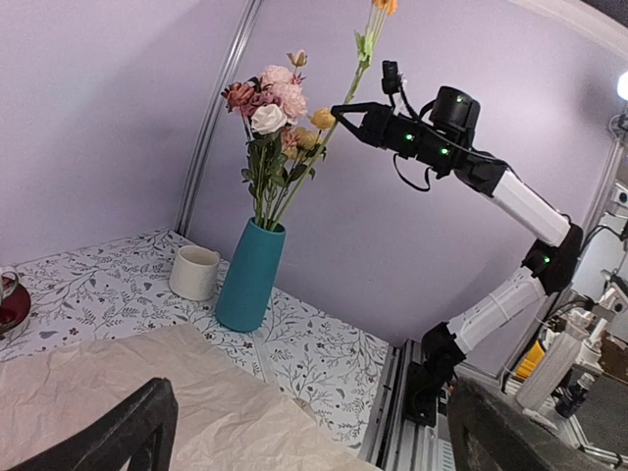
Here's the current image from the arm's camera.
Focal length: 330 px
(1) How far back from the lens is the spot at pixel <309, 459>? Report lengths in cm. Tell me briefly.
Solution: The estimated depth of the spot at pixel <309, 459> from the camera is 37.0 cm.
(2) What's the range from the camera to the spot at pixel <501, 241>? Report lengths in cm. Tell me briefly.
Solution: From where the picture was taken, the spot at pixel <501, 241> is about 70.9 cm away.
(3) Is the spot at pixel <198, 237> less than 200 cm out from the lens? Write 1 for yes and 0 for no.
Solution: 1
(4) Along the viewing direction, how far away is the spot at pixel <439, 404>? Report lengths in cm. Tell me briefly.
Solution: Relative to the camera, the spot at pixel <439, 404> sits at a depth of 58.2 cm.
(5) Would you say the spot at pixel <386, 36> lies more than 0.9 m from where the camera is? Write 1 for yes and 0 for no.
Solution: 0
